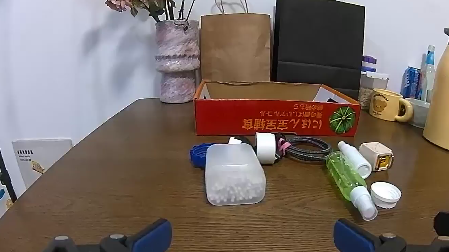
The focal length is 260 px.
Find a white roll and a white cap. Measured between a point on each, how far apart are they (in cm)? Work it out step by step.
White roll: pixel (265, 140), depth ≈ 36.0 cm
White cap: pixel (359, 195), depth ≈ 26.8 cm
Difference across the image ≈ 12.4 cm
Depth difference = 36.0 - 26.8 = 9.2 cm
Total distance = √(difference across the image² + depth difference²) = √(12.4² + 9.2²) = 15.4 cm
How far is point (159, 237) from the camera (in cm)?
11.9
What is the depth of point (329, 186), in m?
0.332
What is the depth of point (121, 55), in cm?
73.6
